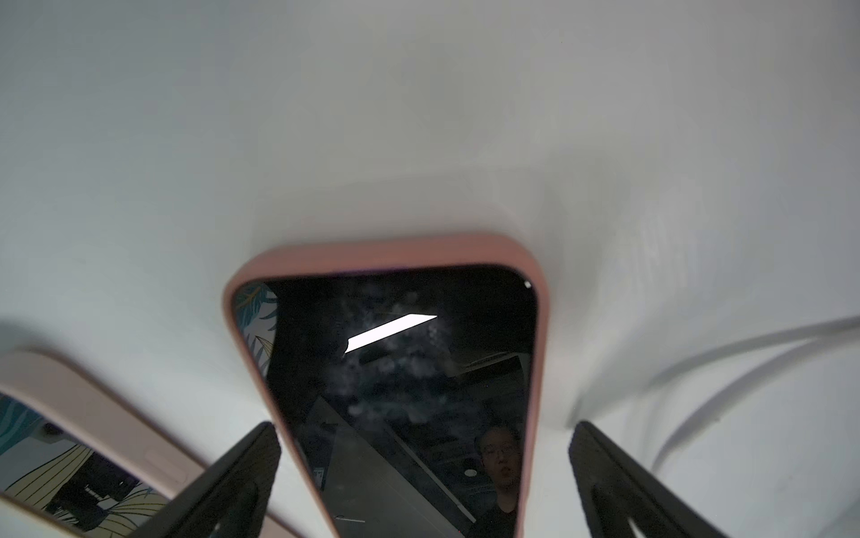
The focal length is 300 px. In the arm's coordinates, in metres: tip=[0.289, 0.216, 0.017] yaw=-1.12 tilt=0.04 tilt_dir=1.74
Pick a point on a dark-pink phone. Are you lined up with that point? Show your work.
Dark-pink phone: pixel (399, 373)
Going straight down, the gripper lands at: (424, 437)
Error right in the image ≈ -0.007 m
Error up in the image ≈ 0.027 m
Image right, in the arm's axes = (cos(yaw), sin(yaw)) = (cos(-1.12), sin(-1.12)) = (0.436, -0.900)
Image up, in the arm's axes = (-sin(yaw), cos(yaw)) = (0.900, 0.436)
Move = error right × image right + error up × image up = -0.007 × (0.436, -0.900) + 0.027 × (0.900, 0.436) = (0.021, 0.018) m
Target = tip + move = (0.289, 0.216) + (0.021, 0.018) = (0.310, 0.234) m
Distance to move = √(0.021² + 0.018²) = 0.028 m
Lined up (within 0.02 m)? 0.028 ≥ 0.02, so no
